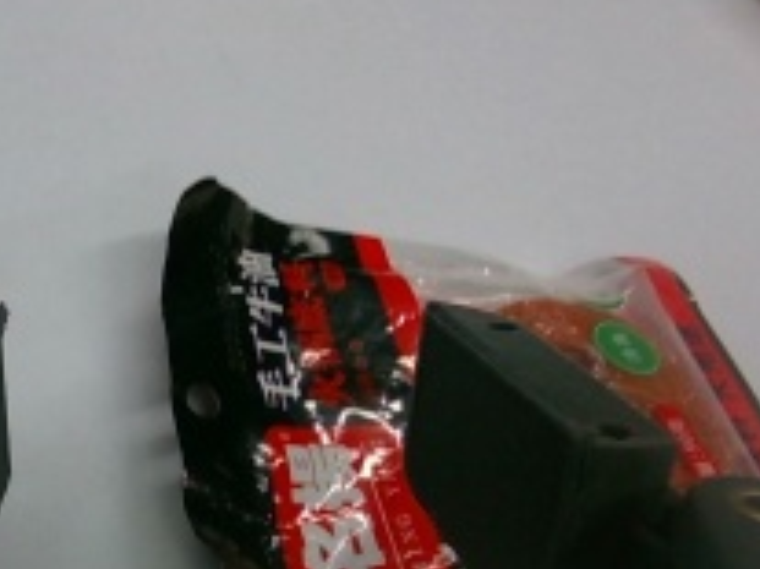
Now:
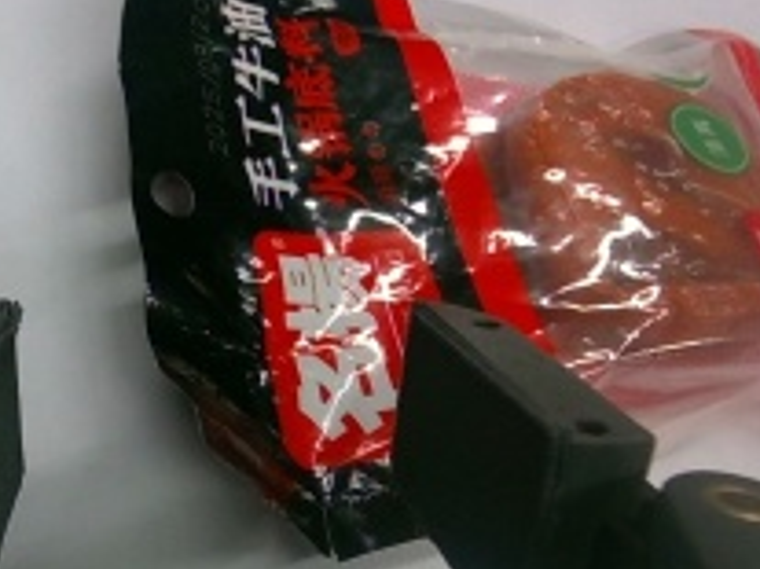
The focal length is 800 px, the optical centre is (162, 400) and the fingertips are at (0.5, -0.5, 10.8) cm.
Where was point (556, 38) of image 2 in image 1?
[503, 270]
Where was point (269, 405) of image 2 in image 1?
[280, 562]
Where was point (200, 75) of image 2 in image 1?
[222, 310]
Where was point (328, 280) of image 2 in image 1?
[325, 464]
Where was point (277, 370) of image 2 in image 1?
[286, 535]
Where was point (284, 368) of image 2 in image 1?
[292, 534]
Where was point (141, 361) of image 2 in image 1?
[180, 529]
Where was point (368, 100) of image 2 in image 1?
[353, 324]
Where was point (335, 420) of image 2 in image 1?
out of view
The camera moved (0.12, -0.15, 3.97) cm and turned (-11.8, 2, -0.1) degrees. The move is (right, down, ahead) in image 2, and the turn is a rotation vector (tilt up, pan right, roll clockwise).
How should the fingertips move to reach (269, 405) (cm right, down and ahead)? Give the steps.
Match in image 1: (280, 562)
Lens distortion: small
Corrected for the turn = (280, 562) rotated by (11.8, -2, 0.1) degrees = (249, 395)
Parallax in x = 249 - 269 = -20 px
Pixels from centre = 249 - 162 = 87 px
Depth = (focal length × move right - pixels from centre × move ahead) / parallax = (800 × 0.12 - 87 × 3.97) / (-20) = (96 - 345.39) / (-20) = -249.39 / (-20) = 12.5 cm
Right of the camera = (x - centre x) × depth / focal length = (269 - 162) × 12.5 / 800 = 1.7 cm
Down from the camera = (y - centre y) × depth / focal length = (405 - 400) × 12.5 / 800 = 0.1 cm
From the fingertips = (right, down, depth) - fingertips = (1.7, 0.1, 12.5) - (0.5, -0.5, 10.8) = (1.2, 0.6, 1.7) cm
Between the fingers? maybe
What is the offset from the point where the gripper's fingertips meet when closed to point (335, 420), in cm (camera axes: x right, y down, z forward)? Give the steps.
Match in image 1: out of view, so can't triangulate
Depth ≈ 12.1 cm
Right of the camera = (x - centre x) × depth / focal length = (335 - 162) × 12.1 / 800 = 2.6 cm
Down from the camera = (y - centre y) × depth / focal length = (420 - 400) × 12.1 / 800 = 0.3 cm
From the fingertips = (right, down, depth) - fingertips = (2.6, 0.3, 12.1) - (0.5, -0.5, 10.8) = (2.1, 0.8, 1.3) cm
Between the fingers? maybe
